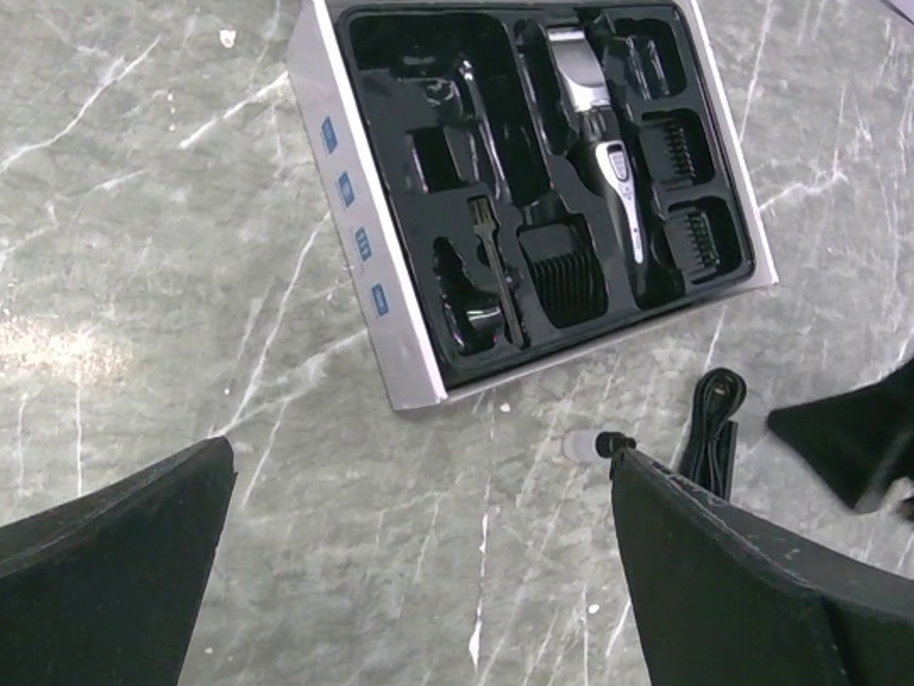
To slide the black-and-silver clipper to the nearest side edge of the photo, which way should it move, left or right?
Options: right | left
right
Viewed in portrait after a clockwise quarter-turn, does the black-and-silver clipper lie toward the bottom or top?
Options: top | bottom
bottom
